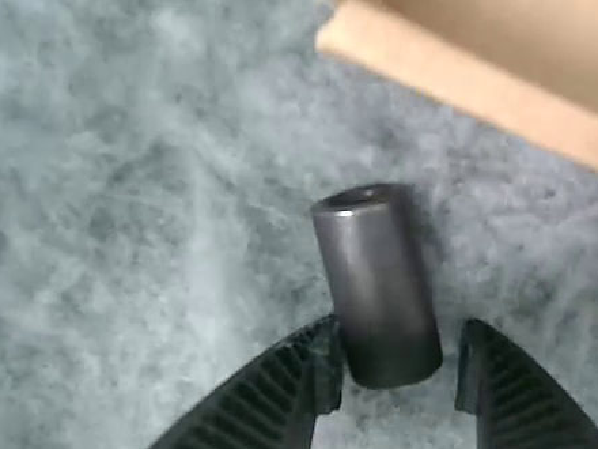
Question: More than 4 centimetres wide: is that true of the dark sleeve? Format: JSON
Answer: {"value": false}

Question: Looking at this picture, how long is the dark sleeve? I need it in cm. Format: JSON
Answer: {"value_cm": 4.0}

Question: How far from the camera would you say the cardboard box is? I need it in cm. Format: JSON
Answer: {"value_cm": 8.2}

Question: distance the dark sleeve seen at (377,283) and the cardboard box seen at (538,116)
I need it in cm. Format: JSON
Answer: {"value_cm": 4.6}

